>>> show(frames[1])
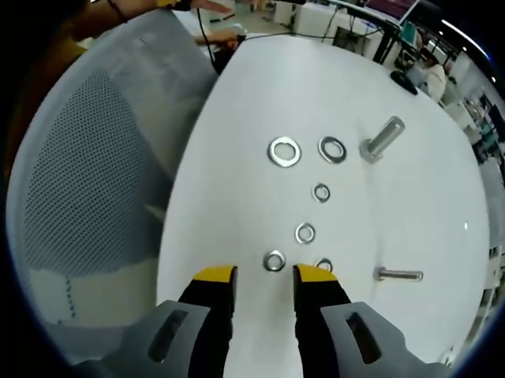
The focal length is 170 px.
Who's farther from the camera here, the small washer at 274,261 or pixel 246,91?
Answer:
Pixel 246,91
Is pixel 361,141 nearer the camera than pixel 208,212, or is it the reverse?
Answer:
Pixel 208,212
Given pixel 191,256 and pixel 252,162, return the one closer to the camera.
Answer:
Pixel 191,256
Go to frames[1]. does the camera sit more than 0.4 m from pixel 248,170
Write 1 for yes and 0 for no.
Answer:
0
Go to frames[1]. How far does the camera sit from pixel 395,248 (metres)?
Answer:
Approx. 0.136 m
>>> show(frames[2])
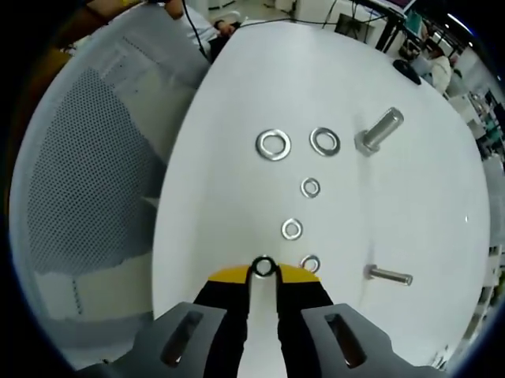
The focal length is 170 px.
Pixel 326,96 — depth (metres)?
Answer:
Approx. 0.182 m
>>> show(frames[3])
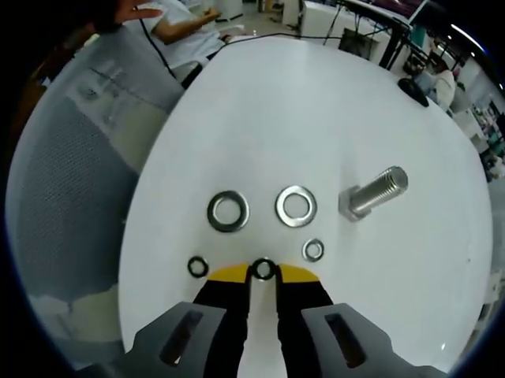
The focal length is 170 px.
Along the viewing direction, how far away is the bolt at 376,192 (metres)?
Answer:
Approx. 0.093 m
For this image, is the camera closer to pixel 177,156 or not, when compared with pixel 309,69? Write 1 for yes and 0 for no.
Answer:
1
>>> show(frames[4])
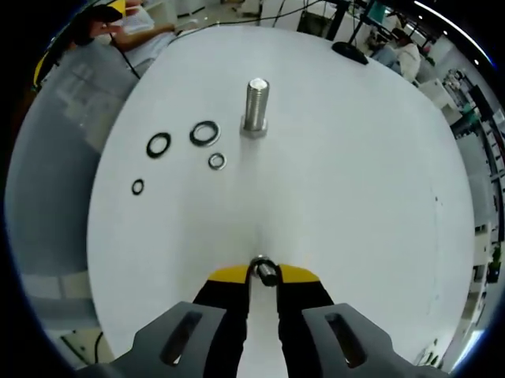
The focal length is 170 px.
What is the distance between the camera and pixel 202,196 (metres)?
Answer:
Approx. 0.155 m
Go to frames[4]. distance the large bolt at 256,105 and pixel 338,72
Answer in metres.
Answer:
Approx. 0.256 m
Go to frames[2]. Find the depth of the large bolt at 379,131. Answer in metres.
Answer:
Approx. 0.127 m
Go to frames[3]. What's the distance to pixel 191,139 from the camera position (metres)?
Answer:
Approx. 0.163 m
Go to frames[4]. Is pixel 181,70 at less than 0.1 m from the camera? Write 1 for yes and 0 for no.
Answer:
0
